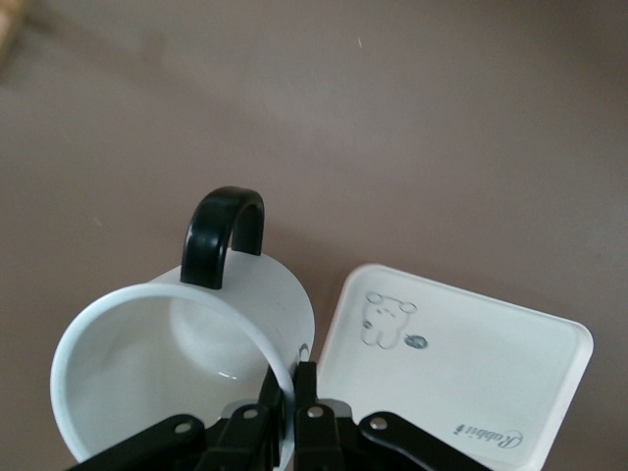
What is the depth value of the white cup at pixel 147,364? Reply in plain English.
I'd say 7.2 inches.
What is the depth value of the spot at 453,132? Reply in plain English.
I'd say 16.2 inches.
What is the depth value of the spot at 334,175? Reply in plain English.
I'd say 16.4 inches.
